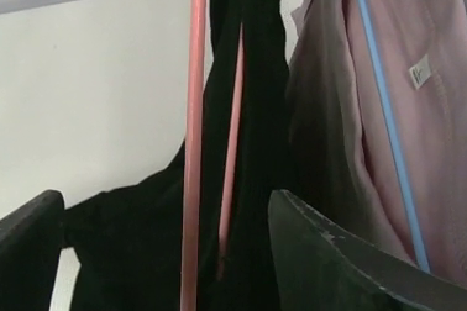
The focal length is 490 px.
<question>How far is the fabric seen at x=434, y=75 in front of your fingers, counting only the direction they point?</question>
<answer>3.2in forward.</answer>
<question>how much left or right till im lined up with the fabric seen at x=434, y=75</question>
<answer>Around 4.8in to the right.</answer>
